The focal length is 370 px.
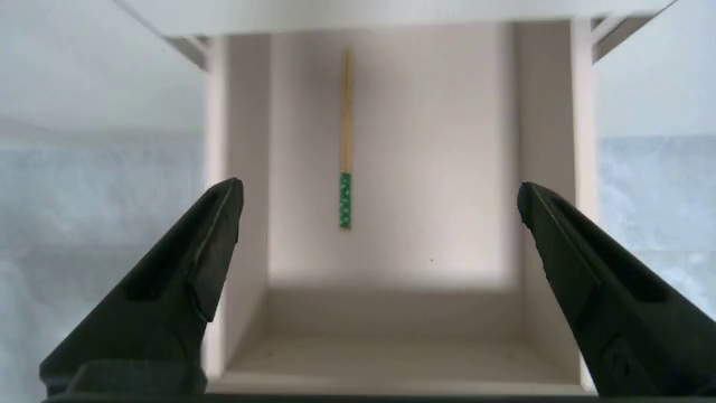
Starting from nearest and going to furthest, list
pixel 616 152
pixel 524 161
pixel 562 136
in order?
pixel 562 136, pixel 524 161, pixel 616 152

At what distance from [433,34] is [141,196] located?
0.736 m

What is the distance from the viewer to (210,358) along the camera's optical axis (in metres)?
0.319

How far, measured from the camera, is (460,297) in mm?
441

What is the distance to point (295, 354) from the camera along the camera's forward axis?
0.386 metres

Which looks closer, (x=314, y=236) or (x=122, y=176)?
(x=314, y=236)

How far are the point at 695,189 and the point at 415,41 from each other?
0.719m

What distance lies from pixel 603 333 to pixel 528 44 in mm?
387

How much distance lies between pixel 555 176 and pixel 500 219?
0.109m

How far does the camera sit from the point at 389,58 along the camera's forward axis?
43.8 centimetres

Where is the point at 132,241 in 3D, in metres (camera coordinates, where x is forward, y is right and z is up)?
(0.839, -0.518, -0.093)

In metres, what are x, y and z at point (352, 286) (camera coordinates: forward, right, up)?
(0.454, -0.005, -0.106)

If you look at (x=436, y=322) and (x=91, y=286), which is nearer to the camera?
(x=436, y=322)

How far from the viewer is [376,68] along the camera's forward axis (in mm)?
439

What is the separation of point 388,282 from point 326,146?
184 millimetres

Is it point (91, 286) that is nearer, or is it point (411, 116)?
point (411, 116)

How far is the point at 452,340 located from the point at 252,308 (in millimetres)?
236

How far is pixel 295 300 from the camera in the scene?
458 mm

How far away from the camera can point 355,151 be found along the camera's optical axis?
0.444 m

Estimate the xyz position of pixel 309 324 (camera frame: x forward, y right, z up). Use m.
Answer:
(0.458, -0.060, -0.154)

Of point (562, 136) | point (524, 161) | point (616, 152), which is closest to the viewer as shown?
point (562, 136)

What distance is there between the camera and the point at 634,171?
2.472 feet

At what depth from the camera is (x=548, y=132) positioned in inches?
13.72
